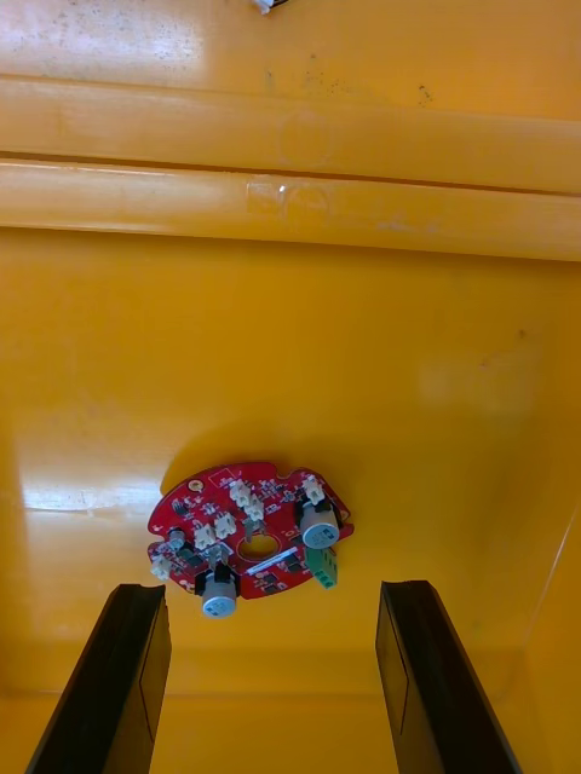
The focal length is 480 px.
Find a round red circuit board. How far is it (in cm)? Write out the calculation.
Location: (252, 532)
Opposite edges: (150, 561), (345, 508)
Size in the image = sqrt((345 - 150)^2 + (561 - 508)^2) = 202 px
Real size ≈ 9.3 cm
Distance = focal length * real size / size in the image = 480 * 9.3 / 202 = 22.1 cm
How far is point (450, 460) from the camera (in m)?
0.22
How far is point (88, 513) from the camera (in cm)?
22.5
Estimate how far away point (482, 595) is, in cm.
25.2
